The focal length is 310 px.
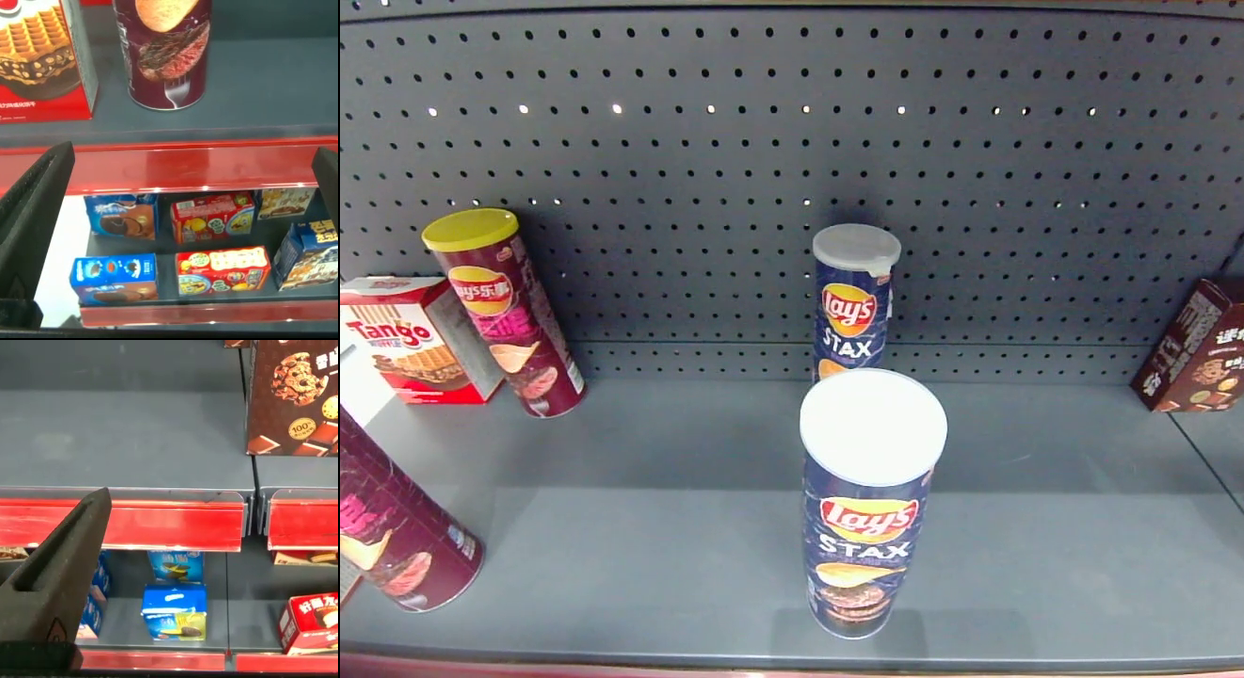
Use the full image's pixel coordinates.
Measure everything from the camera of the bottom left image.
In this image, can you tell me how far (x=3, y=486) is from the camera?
0.25m

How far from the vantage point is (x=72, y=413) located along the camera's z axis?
1.001ft

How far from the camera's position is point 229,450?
24.7cm

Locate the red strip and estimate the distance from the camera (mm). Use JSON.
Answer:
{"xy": [173, 518], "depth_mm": 227}

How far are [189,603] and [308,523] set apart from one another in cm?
32.9

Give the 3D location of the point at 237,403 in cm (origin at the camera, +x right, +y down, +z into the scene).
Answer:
(6.6, -10.3, 29.1)

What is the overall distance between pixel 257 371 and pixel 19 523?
20.6cm

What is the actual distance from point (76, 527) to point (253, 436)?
0.535 feet

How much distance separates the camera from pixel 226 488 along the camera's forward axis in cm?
22.0

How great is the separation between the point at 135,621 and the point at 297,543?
429 millimetres

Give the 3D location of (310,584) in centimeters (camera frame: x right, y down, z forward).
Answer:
(27.9, 15.0, 57.4)

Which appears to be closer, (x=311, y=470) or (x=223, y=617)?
(x=311, y=470)

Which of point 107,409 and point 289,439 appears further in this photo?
point 107,409

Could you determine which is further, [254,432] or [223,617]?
[223,617]

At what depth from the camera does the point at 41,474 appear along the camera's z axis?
0.836 feet

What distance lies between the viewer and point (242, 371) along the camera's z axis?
0.32 metres

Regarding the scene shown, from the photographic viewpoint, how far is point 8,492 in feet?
0.81

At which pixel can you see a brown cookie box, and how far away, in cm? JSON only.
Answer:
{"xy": [318, 396], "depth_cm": 19.1}

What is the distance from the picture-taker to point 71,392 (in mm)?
332
